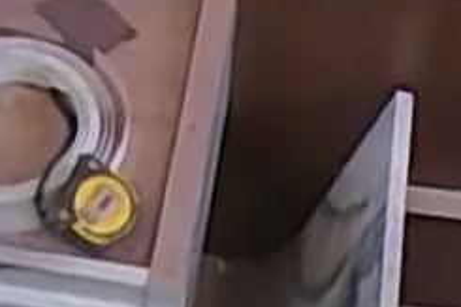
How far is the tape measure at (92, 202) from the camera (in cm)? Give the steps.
Opposite edges: (42, 178), (133, 224)
Physical span ≈ 8.7 cm
Span in pixels = √((133 − 42)² + (224 − 178)²) = 102 px
Focal length ≈ 1350 px
Distance = focal length × physical span ÷ span in pixels = 1350 × 8.7 ÷ 102 = 115.1 cm
